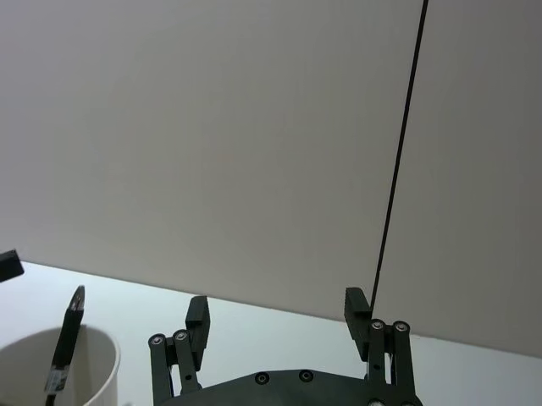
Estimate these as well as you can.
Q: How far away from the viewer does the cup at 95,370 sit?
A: Approximately 24.1 cm.
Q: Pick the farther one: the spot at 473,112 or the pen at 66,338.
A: The spot at 473,112.
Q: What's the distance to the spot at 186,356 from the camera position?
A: Approximately 12.7 cm.
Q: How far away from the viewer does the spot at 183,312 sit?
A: Approximately 43.9 cm.
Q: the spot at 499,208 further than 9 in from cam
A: Yes.
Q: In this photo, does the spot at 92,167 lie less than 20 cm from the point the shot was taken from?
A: No.
